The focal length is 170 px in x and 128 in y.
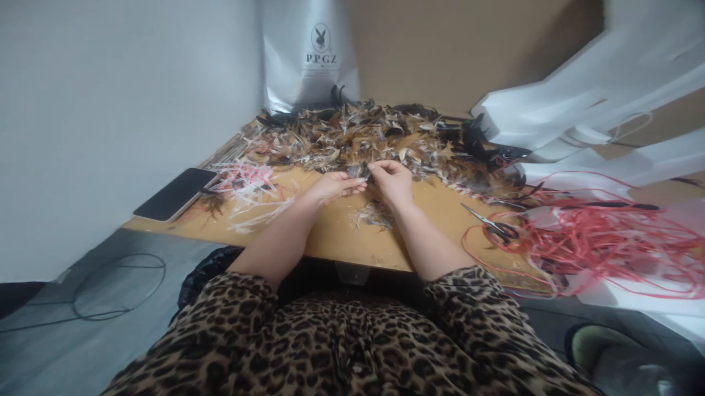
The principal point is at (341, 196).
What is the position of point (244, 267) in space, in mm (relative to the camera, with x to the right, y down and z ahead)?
(-138, 134, 247)

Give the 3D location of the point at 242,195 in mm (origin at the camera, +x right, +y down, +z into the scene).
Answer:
(-214, -2, 374)

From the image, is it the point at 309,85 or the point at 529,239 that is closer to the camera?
the point at 529,239

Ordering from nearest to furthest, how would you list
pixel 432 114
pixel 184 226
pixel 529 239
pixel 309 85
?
pixel 184 226, pixel 529 239, pixel 309 85, pixel 432 114

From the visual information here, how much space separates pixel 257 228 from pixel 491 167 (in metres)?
0.639

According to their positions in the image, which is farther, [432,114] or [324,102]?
[432,114]

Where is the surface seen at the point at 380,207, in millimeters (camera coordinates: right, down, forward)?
(86, 34, 390)

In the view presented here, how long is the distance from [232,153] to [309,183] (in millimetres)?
243

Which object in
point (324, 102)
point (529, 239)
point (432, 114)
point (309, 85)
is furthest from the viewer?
point (432, 114)

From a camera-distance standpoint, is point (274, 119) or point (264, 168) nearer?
point (264, 168)

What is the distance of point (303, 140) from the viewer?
17.70 inches

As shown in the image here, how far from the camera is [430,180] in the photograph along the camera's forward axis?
45.8cm

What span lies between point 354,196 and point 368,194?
1.41 inches

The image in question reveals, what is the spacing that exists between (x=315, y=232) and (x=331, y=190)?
12.3cm

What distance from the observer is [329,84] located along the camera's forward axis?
49.2 cm

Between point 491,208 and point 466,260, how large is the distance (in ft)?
0.860

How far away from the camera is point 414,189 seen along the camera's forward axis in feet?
1.478

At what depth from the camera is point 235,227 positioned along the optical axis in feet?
1.105

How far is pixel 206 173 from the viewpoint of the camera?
1.273 ft

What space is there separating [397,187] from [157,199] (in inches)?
17.97

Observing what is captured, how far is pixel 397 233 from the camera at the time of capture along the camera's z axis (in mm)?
358

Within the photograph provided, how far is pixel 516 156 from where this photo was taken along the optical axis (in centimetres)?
55.3

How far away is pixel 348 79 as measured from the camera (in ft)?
1.699
